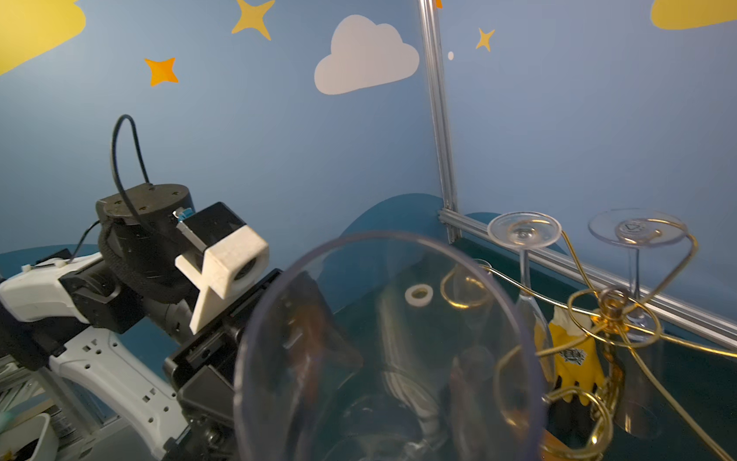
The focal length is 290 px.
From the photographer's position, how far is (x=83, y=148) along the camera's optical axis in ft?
1.794

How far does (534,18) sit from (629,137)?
278 mm

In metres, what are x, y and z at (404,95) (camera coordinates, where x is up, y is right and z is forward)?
(0.365, 0.105, 0.810)

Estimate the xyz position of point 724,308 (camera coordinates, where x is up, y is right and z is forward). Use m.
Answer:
(-0.120, 0.583, 0.478)

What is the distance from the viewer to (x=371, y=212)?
870 mm

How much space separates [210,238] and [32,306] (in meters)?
0.354

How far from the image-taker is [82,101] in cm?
52.6

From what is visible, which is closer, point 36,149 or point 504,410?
point 504,410

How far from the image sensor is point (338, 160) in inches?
30.56

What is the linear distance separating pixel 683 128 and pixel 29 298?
89.6 cm

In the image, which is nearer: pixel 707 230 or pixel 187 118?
pixel 707 230

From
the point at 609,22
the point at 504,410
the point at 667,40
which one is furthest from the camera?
the point at 609,22

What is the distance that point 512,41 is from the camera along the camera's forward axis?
1.959 ft

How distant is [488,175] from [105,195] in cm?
88.7

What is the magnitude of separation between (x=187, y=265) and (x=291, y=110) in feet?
1.916

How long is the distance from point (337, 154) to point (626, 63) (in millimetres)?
604

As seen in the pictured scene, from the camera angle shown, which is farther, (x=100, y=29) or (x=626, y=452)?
(x=100, y=29)

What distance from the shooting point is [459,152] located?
875mm

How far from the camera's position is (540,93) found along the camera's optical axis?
0.589 metres

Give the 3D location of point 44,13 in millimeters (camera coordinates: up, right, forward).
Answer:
(337, -539, 471)

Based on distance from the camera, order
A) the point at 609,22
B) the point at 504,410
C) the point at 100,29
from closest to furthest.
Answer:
the point at 504,410 → the point at 609,22 → the point at 100,29

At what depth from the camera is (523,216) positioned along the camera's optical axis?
12.94 inches

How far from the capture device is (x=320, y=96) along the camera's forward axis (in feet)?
2.322
